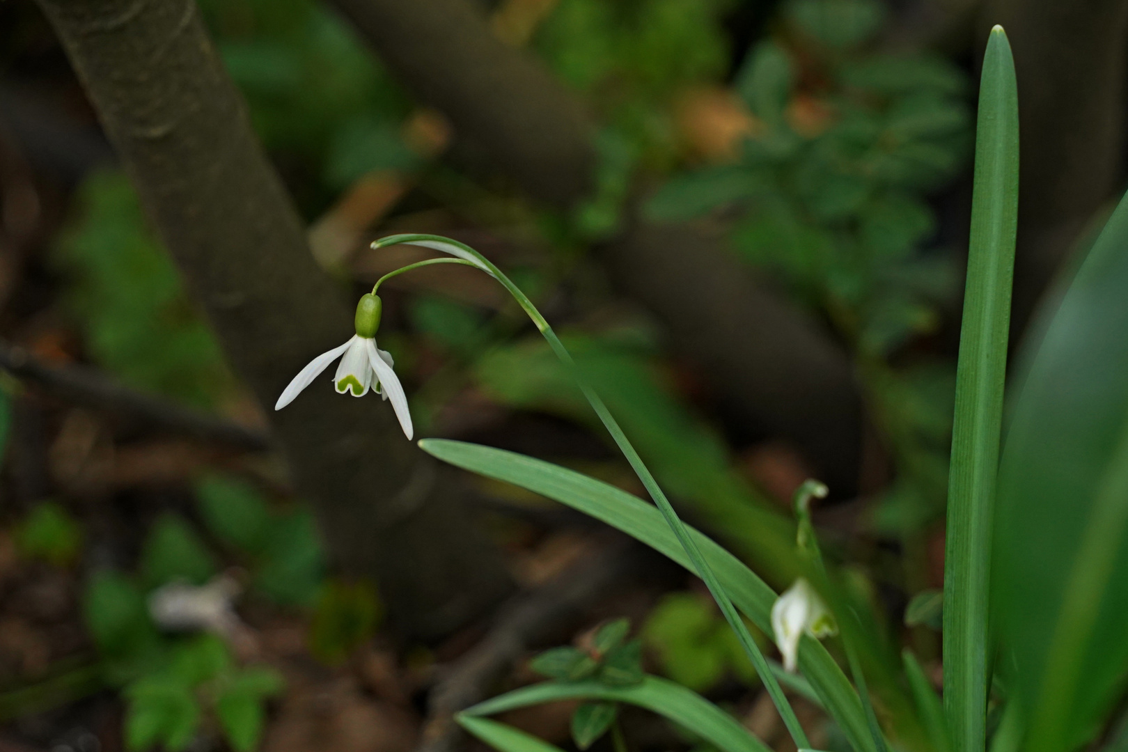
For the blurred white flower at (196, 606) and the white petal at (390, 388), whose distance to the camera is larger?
The blurred white flower lies farther out.
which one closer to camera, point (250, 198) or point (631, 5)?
It's point (250, 198).
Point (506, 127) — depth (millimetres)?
Roughly 469 mm from the viewpoint.
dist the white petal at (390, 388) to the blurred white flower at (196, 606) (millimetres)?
I get 173 mm.
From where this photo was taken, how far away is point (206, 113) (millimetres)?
Depth: 341 mm.
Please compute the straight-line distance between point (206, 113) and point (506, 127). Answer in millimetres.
About 145 mm, straight-line.
